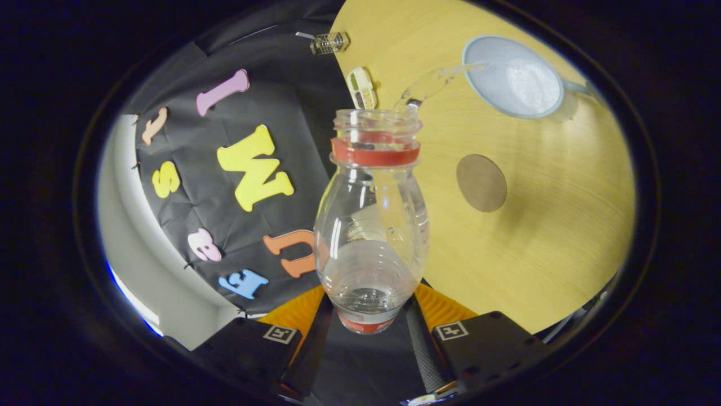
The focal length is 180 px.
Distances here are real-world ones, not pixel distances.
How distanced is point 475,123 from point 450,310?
0.803ft

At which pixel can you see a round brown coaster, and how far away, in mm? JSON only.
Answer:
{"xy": [481, 182], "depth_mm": 232}

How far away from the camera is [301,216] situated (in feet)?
2.503

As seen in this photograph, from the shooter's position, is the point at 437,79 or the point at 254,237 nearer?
the point at 437,79

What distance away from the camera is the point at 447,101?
0.671 ft

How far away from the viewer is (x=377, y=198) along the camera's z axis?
0.245 ft

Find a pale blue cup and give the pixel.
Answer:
(513, 76)

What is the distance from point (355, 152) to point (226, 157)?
0.811 meters

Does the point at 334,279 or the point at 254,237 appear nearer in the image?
the point at 334,279

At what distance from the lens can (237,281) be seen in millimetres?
794

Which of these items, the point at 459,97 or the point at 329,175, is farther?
the point at 329,175

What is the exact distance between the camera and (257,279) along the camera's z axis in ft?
2.694

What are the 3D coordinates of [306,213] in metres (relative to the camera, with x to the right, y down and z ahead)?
(-0.260, 0.042, 0.764)

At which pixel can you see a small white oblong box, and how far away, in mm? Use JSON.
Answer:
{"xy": [361, 88], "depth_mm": 374}

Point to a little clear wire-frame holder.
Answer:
[329,43]

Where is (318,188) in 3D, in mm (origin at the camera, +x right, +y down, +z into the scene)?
(-196, -83, 734)

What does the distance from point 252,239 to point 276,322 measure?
0.845 meters

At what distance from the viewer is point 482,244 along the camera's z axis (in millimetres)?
279

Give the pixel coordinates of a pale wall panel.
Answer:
(121, 237)

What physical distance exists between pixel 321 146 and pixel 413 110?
47.6cm

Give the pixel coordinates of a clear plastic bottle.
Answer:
[371,226]

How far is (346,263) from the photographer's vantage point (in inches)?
3.29

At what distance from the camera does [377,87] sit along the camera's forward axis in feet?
1.110
